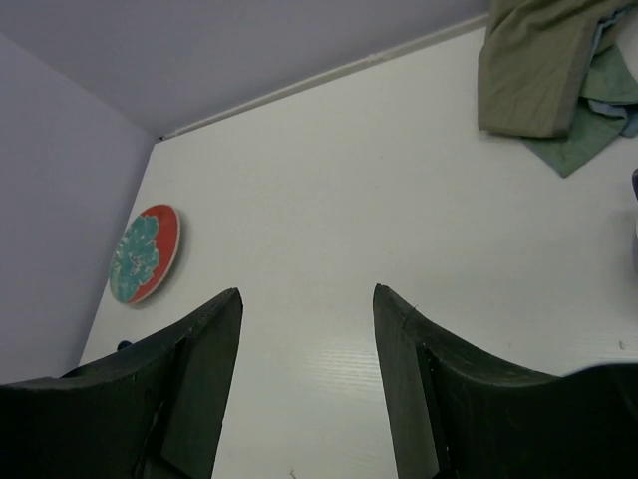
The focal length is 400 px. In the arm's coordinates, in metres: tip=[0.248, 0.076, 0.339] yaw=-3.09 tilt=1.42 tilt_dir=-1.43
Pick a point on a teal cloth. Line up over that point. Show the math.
Teal cloth: pixel (593, 120)
Spot straight below the gripper: (490, 396)
Offset right in the image ≈ 0.166 m
Offset up in the image ≈ 0.256 m
Image right, in the arm's axes = (cos(yaw), sin(yaw)) = (cos(-3.09), sin(-3.09)) = (-0.999, -0.052)
Image up, in the arm's axes = (-sin(yaw), cos(yaw)) = (0.052, -0.999)
Move = offset right * image right + offset up * image up = 0.166 * (-0.999, -0.052) + 0.256 * (0.052, -0.999) = (-0.153, -0.264) m
Goal = tip + move = (0.248, 0.076) + (-0.153, -0.264) = (0.095, -0.188) m
Distance to move = sqrt((-0.153)^2 + (-0.264)^2) = 0.305 m
Lined up before moving (within 0.02 m)? 0.305 >= 0.02, so no
